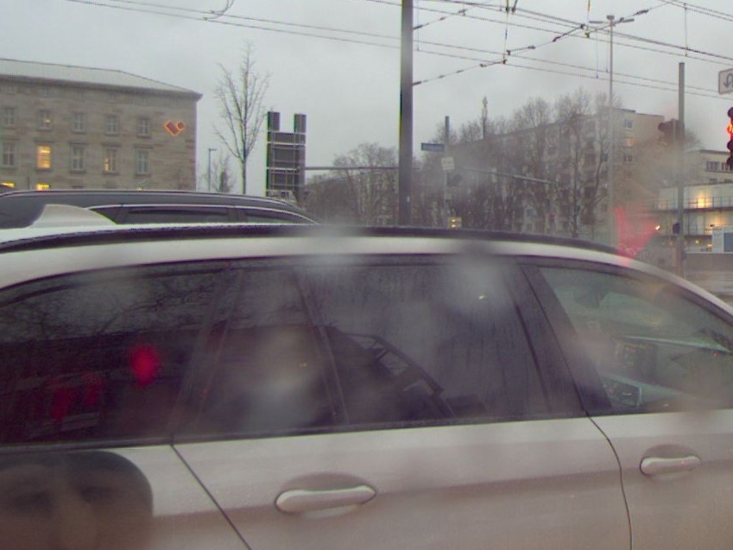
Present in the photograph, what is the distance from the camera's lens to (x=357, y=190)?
2278 millimetres

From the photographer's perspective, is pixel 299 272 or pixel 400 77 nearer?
pixel 299 272

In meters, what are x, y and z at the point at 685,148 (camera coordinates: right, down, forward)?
(5.71, -2.16, 14.54)

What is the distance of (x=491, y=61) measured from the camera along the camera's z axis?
22.7 m

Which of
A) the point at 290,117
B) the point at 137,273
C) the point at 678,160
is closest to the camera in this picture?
the point at 137,273

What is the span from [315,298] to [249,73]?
854 inches

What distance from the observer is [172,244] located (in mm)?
2040

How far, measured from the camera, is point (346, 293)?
7.32 feet

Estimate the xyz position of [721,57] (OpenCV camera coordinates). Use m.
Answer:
(6.19, -3.64, 14.03)

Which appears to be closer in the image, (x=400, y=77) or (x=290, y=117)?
(x=400, y=77)

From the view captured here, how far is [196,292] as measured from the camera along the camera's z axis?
2.06 meters

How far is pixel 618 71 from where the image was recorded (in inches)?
573

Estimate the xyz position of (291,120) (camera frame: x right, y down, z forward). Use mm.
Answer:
(-3673, -7413, 43231)

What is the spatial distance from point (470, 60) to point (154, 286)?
2169cm

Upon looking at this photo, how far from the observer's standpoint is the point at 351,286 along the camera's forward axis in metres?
2.24

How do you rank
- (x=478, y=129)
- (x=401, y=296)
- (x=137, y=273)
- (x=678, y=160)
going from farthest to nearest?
(x=478, y=129)
(x=678, y=160)
(x=401, y=296)
(x=137, y=273)

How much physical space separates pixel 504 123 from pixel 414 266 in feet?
69.8

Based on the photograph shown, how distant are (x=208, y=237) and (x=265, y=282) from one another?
0.17 m

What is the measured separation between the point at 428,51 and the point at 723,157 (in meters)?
10.5

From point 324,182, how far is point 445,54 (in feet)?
70.1

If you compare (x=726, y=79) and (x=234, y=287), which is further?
(x=726, y=79)

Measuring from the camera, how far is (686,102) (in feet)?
47.3

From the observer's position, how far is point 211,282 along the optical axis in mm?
2103
